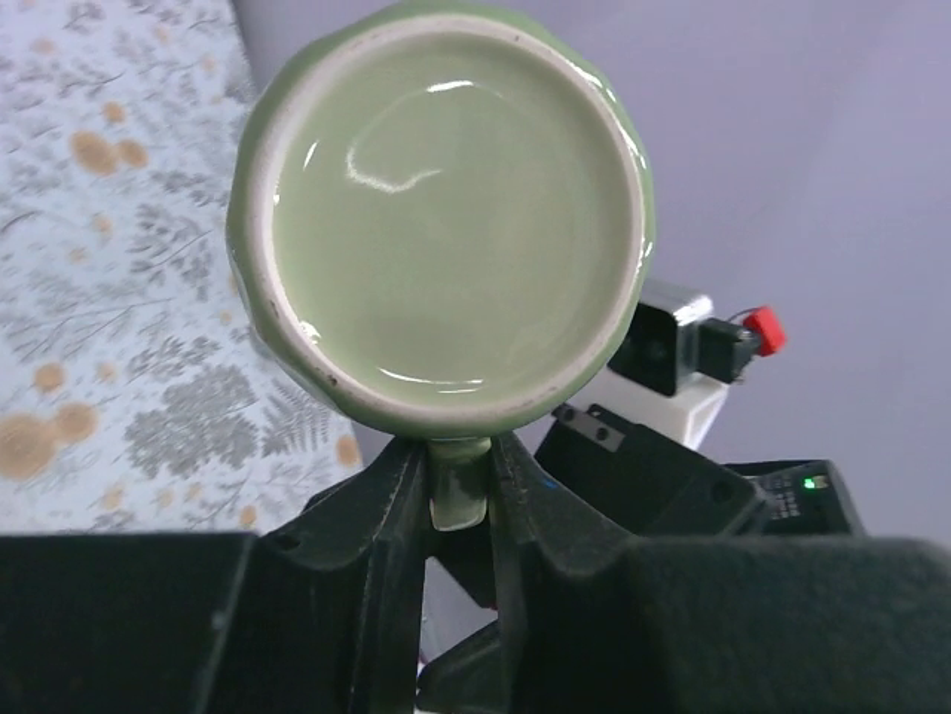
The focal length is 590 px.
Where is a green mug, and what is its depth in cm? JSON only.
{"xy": [440, 211], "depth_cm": 10.2}
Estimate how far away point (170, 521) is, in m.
0.50
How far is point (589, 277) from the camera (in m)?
0.11
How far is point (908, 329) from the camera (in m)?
0.54
